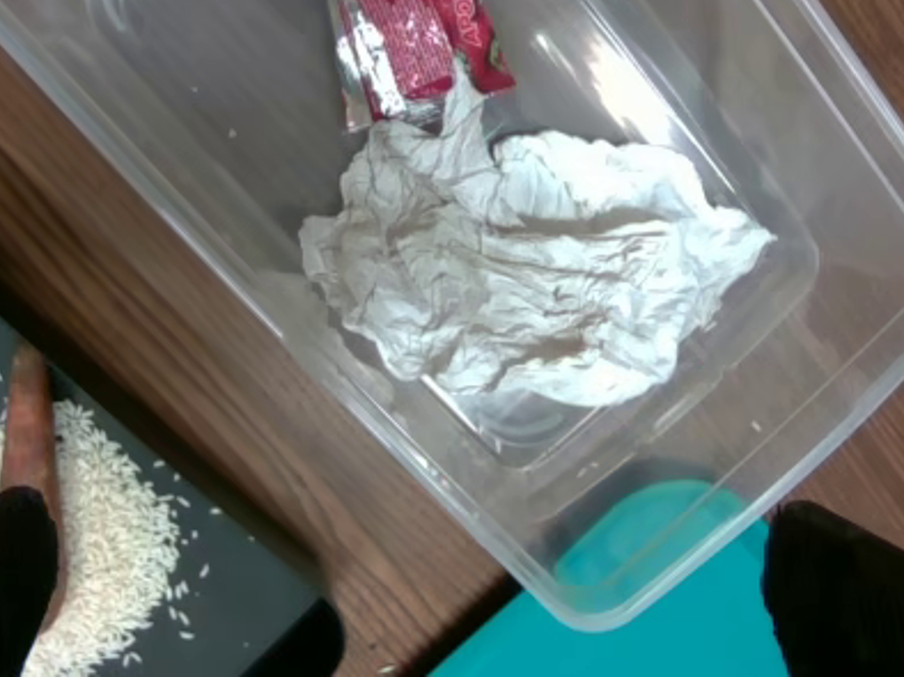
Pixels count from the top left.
[request] Where does the red wrapper lie vertically with respect to the gripper's line of approach, according to the wrist camera? Measure in millimeters.
[reply] up: 36 mm
[request] How much approach distance remains between the fingertips and the red wrapper? Measure in millimeters.
[reply] approximately 214 mm
